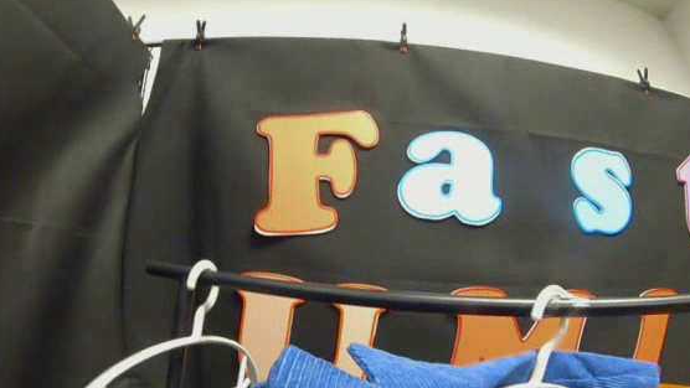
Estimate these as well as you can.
Is it pixel (22, 282) or pixel (124, 63) that's closer to the camera?
Answer:
Pixel (22, 282)
What's the distance to pixel (158, 296) from the camera position (cm)? Roughly is fine.
Answer:
Around 74 cm
Tell me the depth offset from pixel (279, 221) to pixel (416, 32). In cm, please. Roughly is fine.
Answer:
Around 17 cm
Can you tell me which is farther away, pixel (65, 93) or pixel (430, 8)?
Answer:
Pixel (430, 8)
What distance is there between pixel (279, 221) and pixel (124, 63) (cm)? Roughly is fine.
Answer:
Around 58 cm
Estimate how far pixel (65, 93) lies from pixel (430, 8) in the physical scene. In cm, please. Roughly is fine.
Answer:
Around 118 cm
